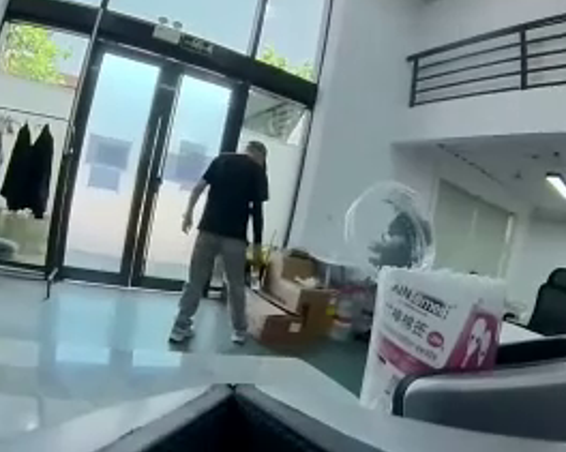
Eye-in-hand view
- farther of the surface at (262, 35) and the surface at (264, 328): The surface at (262, 35)
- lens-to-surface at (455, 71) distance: 3.72 metres
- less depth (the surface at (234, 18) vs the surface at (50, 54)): The surface at (50, 54)
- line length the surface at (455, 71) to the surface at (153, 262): 4.24 metres
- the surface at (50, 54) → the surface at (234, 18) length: 2.01 metres
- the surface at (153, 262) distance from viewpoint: 3.13 metres
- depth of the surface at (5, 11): 1.99 metres
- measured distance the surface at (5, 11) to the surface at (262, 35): 2.72 metres
